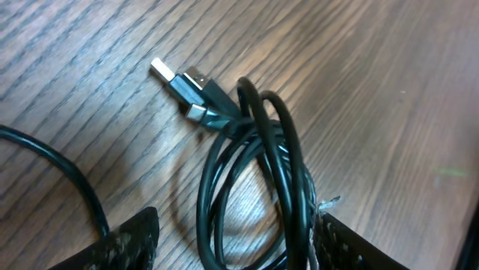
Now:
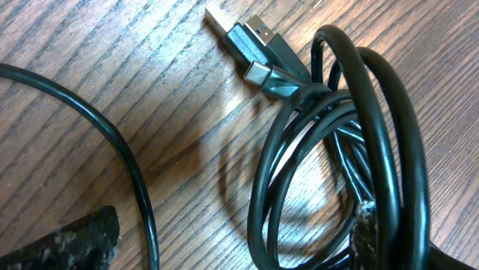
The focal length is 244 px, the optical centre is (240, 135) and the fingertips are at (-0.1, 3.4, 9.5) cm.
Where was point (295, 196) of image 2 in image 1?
[239, 210]
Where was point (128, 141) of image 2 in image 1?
[86, 175]
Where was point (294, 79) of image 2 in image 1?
[226, 115]
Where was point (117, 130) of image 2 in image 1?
[76, 166]
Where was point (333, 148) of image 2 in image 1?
[265, 166]
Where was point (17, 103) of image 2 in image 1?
out of view
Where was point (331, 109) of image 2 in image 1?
[257, 136]
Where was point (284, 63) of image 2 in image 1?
[218, 102]
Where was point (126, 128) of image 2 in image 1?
[83, 165]
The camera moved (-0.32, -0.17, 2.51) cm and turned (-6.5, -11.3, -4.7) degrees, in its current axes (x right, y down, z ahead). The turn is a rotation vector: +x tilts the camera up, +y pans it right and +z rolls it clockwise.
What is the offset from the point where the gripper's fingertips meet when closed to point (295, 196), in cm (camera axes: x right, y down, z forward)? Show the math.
In image 1: (239, 210)
Lens distortion: small
Without the rotation = (239, 210) rotated by (6.5, 11.3, 4.7) degrees = (282, 183)
Parallax in x = 282 - 295 = -13 px
Pixels from centre = 282 - 240 = 42 px
Depth = (focal length × move right - pixels from centre × move ahead) / parallax = (244 × (-0.32) - 42 × 2.51) / (-13) = (-78.08 - 105.42) / (-13) = -183.5 / (-13) = 14.1 cm
Right of the camera = (x - centre x) × depth / focal length = (295 - 240) × 14.1 / 244 = 3.2 cm
Down from the camera = (y - centre y) × depth / focal length = (196 - 135) × 14.1 / 244 = 3.5 cm
Offset = (right, down, depth) - fingertips = (3.2, 3.5, 14.1) - (-0.1, 3.4, 9.5) = (3.3, 0.1, 4.6) cm
Would closing now pinch that exact spot? no
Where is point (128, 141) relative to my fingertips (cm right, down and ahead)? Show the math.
In image 1: (86, 175)
Lens distortion: small, but the shift is too small to rely on once the turn is undone
Depth ≈ 10.4 cm
Right of the camera = (x - centre x) × depth / focal length = (128 - 240) × 10.4 / 244 = -4.8 cm
Down from the camera = (y - centre y) × depth / focal length = (141 - 135) × 10.4 / 244 = 0.3 cm
Offset = (right, down, depth) - fingertips = (-4.8, 0.3, 10.4) - (-0.1, 3.4, 9.5) = (-4.7, -3.1, 0.9) cm
Would closing now pinch that exact spot? no
